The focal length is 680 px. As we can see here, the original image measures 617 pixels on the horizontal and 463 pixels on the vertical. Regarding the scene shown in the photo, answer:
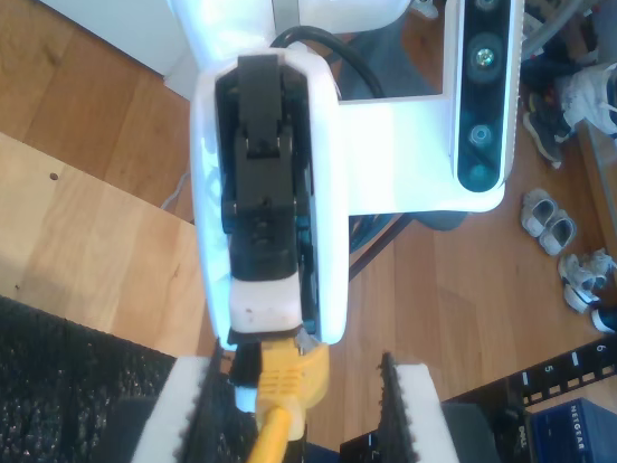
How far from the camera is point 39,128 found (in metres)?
1.62

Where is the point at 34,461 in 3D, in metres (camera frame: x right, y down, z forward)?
(-0.177, 0.148, 0.444)

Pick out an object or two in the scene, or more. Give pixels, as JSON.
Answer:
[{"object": "yellow boot", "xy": [287, 384]}]

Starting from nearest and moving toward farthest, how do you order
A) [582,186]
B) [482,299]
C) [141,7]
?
[141,7] → [482,299] → [582,186]

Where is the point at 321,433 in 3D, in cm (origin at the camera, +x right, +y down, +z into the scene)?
(3.4, 53.0, 179.9)

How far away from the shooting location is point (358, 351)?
2021 millimetres

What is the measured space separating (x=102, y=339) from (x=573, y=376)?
365mm

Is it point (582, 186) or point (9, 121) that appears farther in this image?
point (582, 186)

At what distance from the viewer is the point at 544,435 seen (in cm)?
52.6

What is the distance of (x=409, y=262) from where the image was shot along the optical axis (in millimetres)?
2392

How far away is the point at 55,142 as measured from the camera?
64.11 inches

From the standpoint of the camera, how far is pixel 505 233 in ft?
9.63

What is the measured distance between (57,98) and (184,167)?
36.6cm

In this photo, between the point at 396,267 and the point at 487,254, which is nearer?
the point at 396,267

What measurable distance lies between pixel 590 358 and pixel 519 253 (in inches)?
98.23

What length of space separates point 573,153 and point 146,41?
2669mm

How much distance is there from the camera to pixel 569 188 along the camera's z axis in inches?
138.39

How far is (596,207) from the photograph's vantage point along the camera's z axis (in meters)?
3.54
